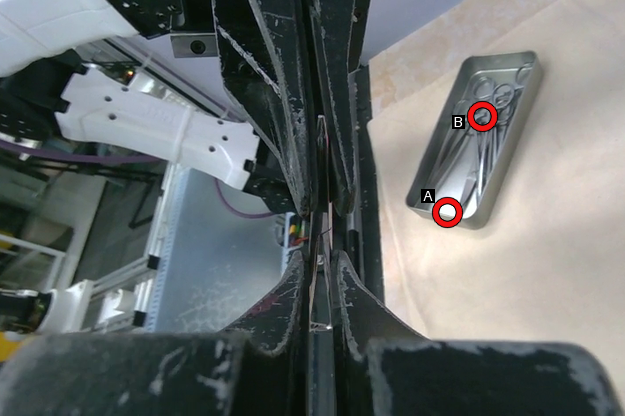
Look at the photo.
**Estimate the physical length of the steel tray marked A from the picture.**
It measures roughly 7.7in.

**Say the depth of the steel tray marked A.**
Its depth is about 16.5in.

